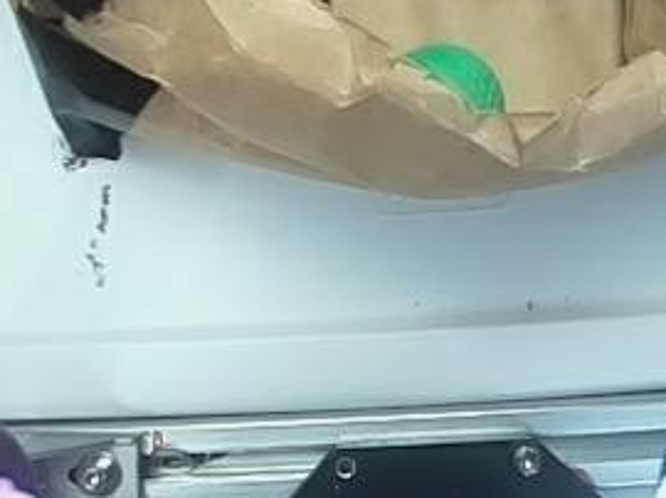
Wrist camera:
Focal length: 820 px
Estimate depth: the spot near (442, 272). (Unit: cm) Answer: 28.5 centimetres
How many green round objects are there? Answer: There is one green round object.
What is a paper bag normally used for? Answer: Holding and carrying things.
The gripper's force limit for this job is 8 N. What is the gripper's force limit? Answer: The gripper's force limit is 8 N.
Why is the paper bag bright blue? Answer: The paper bag is actually brown, not bright blue.
